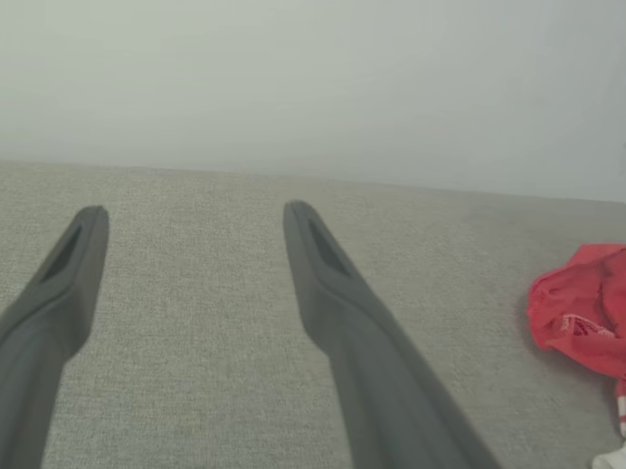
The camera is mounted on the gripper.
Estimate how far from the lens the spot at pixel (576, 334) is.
I'd say 12.5 in.
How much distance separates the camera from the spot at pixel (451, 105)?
Depth: 27.2 in.
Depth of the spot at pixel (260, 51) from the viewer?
The depth is 22.3 in.
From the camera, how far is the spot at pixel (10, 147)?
It's 21.7 in away.
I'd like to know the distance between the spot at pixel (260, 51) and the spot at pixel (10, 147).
About 15.0 in apart.
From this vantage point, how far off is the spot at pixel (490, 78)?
Close to 26.7 in.
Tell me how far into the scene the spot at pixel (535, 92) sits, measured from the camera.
It's roughly 28.1 in from the lens.
